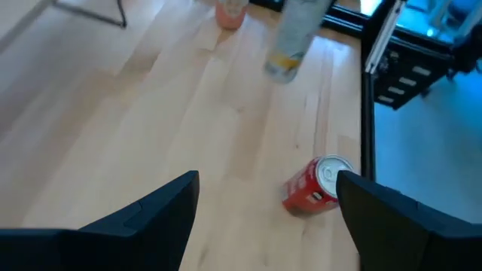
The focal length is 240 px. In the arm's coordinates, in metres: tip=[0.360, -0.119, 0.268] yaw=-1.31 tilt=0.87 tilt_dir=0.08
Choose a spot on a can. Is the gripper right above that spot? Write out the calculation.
Can: pixel (310, 198)
Going straight down, the gripper lands at: (210, 241)
Gap right in the picture ≈ 0.111 m
Gap up in the picture ≈ 0.043 m
Picture right, in the arm's axes = (cos(yaw), sin(yaw)) = (cos(-1.31), sin(-1.31)) = (0.258, -0.966)
Picture up, in the arm's axes = (-sin(yaw), cos(yaw)) = (0.966, 0.258)
Move = gap right × picture right + gap up × picture up = 0.111 × (0.258, -0.966) + 0.043 × (0.966, 0.258) = (0.070, -0.096) m
Target = tip + move = (0.360, -0.119) + (0.070, -0.096) = (0.430, -0.215) m
Distance to move = √(0.070² + (-0.096)²) = 0.119 m
Lined up (within 0.02 m)? 0.119 ≥ 0.02, so no
